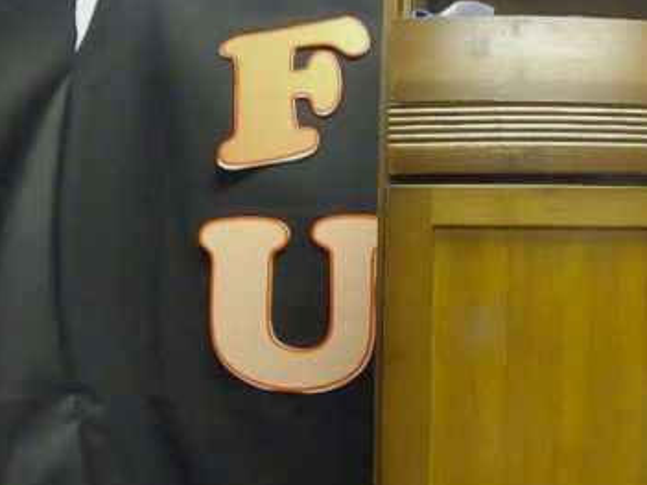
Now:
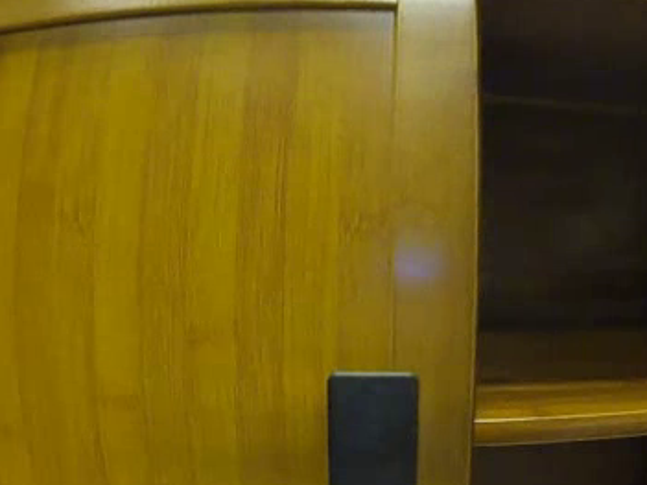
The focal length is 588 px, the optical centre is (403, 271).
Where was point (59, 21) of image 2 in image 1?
[519, 226]
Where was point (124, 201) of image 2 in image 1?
[580, 344]
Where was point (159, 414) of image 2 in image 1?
[593, 463]
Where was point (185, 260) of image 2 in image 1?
[616, 377]
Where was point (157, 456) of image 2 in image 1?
out of view
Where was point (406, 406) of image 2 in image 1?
out of view
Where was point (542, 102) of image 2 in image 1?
out of view
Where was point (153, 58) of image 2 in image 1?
[591, 258]
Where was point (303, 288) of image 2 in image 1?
out of view
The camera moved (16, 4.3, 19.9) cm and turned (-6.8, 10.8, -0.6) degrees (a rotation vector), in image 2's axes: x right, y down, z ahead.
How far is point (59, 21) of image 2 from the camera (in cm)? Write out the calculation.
In image 1: (519, 226)
Lens distortion: too large to triangulate
Estimated depth ≈ 20.9 cm
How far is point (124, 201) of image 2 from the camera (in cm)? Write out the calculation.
In image 1: (580, 344)
Lens distortion: too large to triangulate
Estimated depth ≈ 21.9 cm
